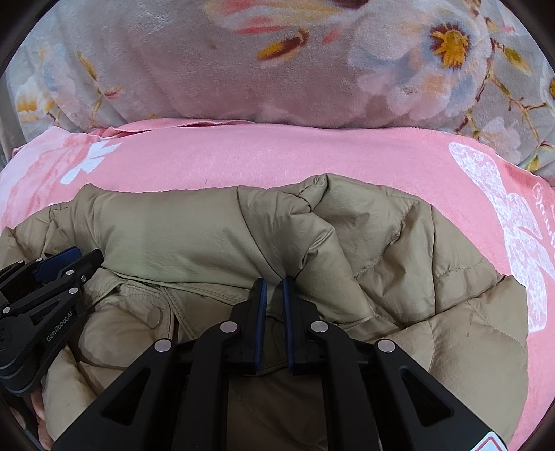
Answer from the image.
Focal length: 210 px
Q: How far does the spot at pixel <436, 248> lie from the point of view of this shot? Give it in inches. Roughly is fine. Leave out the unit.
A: 4
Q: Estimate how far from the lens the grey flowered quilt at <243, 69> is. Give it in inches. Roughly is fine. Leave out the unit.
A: 7
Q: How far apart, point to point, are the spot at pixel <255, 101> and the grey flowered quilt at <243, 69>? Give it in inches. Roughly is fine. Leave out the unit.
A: 2
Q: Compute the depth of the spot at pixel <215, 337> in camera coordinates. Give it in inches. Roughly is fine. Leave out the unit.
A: 3
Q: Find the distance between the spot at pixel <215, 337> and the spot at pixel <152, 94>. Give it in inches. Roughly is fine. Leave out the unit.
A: 12
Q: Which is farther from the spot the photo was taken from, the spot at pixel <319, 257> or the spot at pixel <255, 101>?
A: spot at pixel <255, 101>
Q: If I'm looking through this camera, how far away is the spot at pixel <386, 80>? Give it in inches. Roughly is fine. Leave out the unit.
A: 7
